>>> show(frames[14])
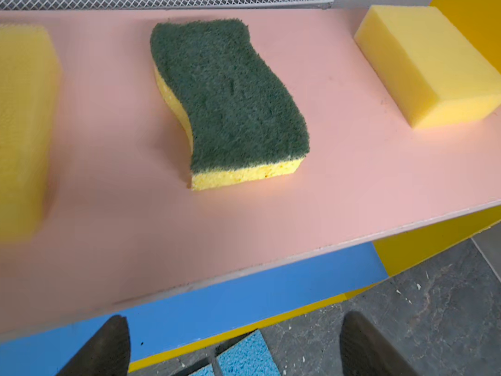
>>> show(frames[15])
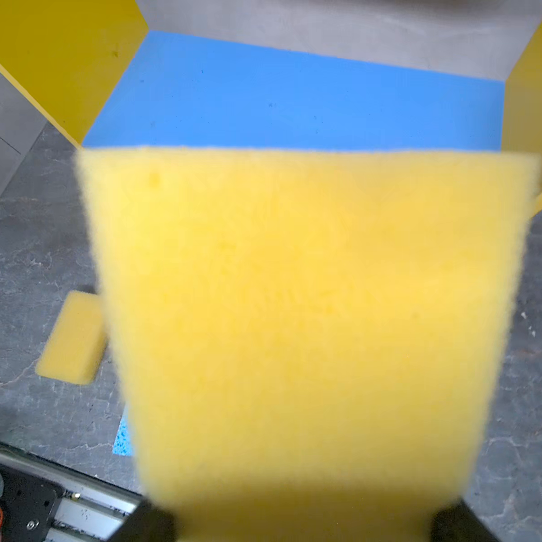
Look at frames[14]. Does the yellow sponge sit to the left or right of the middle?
Right
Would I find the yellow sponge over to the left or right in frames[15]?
Left
